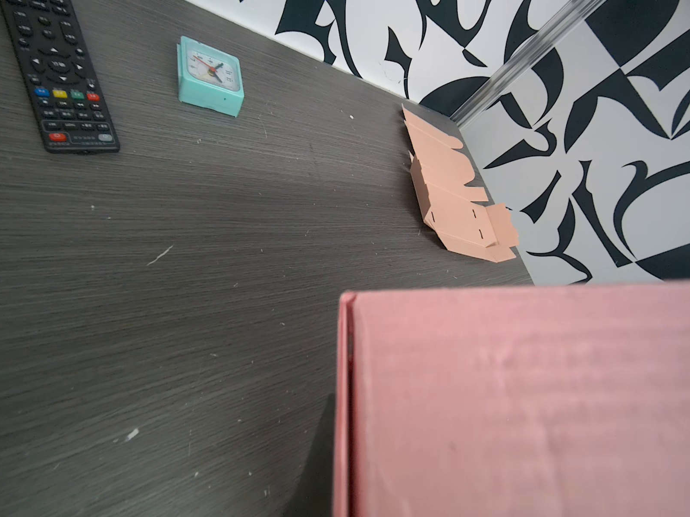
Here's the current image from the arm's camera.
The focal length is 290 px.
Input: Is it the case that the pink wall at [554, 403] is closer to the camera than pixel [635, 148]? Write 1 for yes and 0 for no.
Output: 1
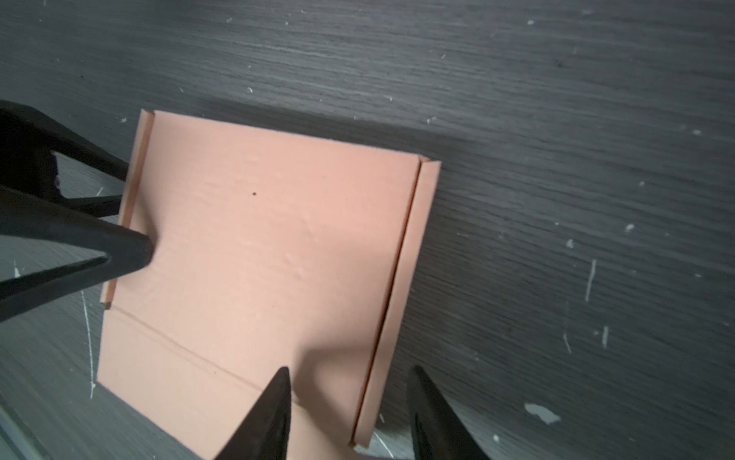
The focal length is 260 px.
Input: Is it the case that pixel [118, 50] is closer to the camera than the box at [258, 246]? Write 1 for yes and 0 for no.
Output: 0
